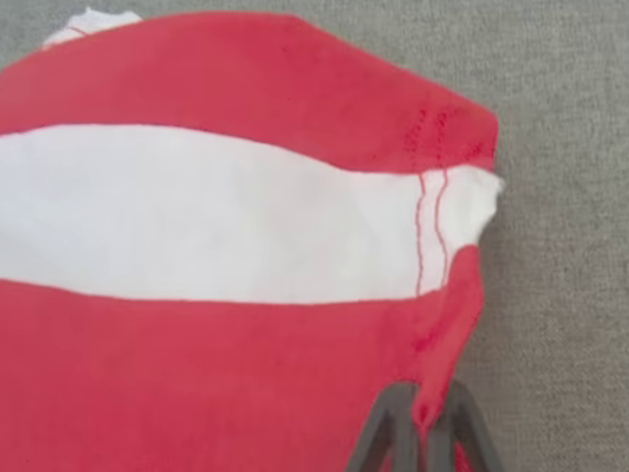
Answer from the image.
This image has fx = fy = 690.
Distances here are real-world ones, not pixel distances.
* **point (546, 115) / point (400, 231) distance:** 5.7 cm
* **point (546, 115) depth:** 18.8 cm
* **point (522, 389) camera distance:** 15.5 cm
